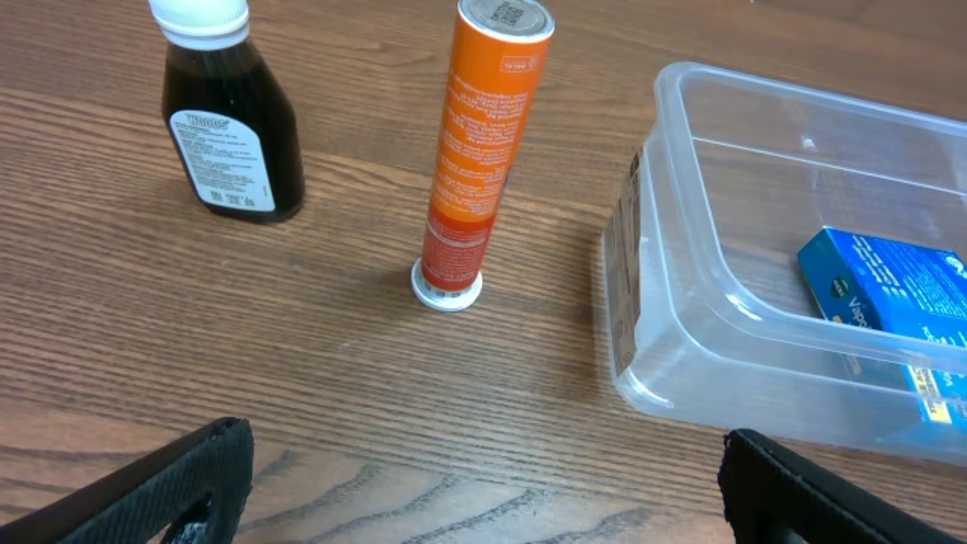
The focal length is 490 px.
On screen, is the container at pixel <682, 348> positioned down or up compared with the orange tube at pixel <484, 151>?
down

how far and which way, in camera directions (left/right, up/down, forward/back), is the container at pixel <682, 348> from the dark bottle at pixel <227, 123>? In cm, please. Positive means left and down and forward.
[-17.0, 8.5, -2.0]

For the orange tube at pixel <484, 151>, the stationary target, which direction must the container at pixel <682, 348> be moved horizontally in the image?
left

